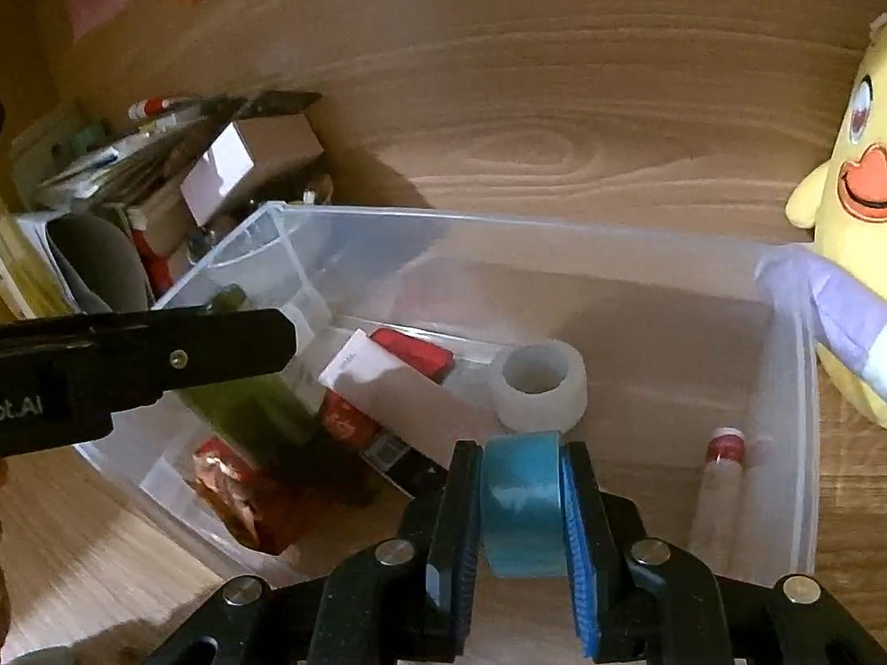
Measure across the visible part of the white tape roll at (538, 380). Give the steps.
Real size: about 3.8 cm
Edges: (489, 386), (586, 386)
Size in the image = 586 - 489 = 97 px
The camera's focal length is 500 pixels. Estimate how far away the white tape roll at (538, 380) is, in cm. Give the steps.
Distance = focal length * real size / size in the image = 500 * 3.8 / 97 = 19.6 cm
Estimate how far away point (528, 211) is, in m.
0.307
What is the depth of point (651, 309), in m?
0.198
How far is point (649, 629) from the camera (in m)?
0.065
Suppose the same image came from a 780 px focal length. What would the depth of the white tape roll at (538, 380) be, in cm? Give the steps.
Distance = focal length * real size / size in the image = 780 * 3.8 / 97 = 30.6 cm
